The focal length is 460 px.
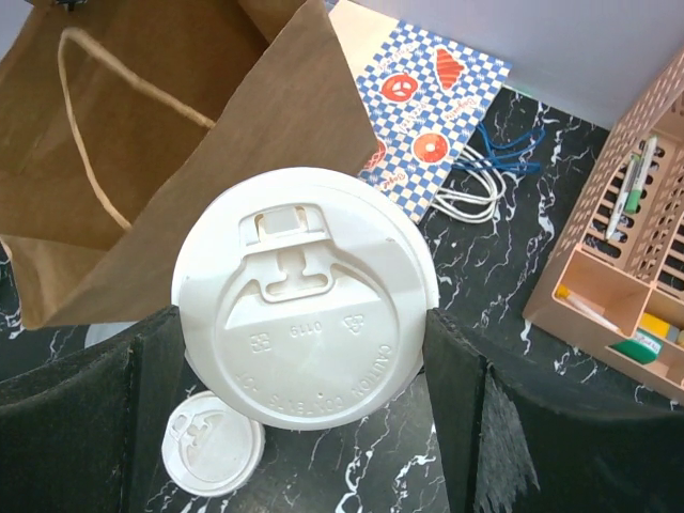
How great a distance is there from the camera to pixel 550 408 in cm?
6.8

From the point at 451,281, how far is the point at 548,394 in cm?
50.4

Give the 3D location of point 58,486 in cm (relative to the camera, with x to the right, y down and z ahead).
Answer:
(-4.5, 3.7, 7.2)

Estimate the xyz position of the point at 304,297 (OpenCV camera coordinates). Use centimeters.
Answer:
(-1.2, 1.3, 14.1)

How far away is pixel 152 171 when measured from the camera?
0.359 m

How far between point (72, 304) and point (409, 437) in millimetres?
381

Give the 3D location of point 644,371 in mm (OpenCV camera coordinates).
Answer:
(322, 123, 499)

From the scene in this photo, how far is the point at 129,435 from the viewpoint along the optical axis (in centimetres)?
9.8

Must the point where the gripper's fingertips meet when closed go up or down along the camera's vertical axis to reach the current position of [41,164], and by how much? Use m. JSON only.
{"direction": "up", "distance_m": 0.084}

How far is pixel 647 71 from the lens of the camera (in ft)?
1.868

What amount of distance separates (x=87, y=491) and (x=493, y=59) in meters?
0.702

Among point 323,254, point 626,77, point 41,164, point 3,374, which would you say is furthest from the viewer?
point 626,77

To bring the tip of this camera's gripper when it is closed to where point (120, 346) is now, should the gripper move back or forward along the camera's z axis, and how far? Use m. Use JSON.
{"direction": "back", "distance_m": 0.047}

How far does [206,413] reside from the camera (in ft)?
1.335

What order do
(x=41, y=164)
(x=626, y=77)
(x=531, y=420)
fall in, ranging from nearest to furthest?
(x=531, y=420)
(x=41, y=164)
(x=626, y=77)

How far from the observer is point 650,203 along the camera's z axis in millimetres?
601

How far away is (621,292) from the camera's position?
0.507 m

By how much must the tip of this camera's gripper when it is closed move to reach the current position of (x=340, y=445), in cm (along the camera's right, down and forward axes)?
(1.1, 18.9, 35.9)

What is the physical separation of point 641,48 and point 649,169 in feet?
0.509

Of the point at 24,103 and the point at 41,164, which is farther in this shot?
the point at 41,164

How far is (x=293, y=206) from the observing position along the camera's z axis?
13.4cm

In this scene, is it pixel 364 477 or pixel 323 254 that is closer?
pixel 323 254

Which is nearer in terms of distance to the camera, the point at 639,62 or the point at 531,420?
the point at 531,420

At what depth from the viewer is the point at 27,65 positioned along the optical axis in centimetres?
27.7

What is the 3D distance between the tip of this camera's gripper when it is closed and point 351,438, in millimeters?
405

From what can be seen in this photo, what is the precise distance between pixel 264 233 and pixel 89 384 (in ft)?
0.217
